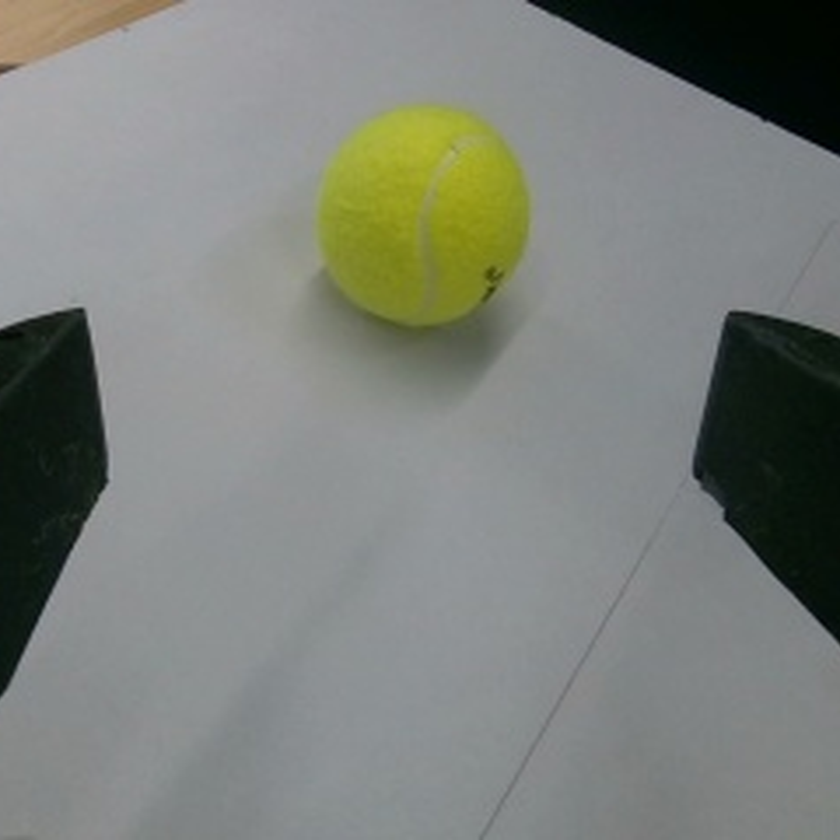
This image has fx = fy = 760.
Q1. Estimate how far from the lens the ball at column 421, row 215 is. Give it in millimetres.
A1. around 211 millimetres

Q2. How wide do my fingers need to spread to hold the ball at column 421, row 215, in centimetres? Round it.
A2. around 6 centimetres

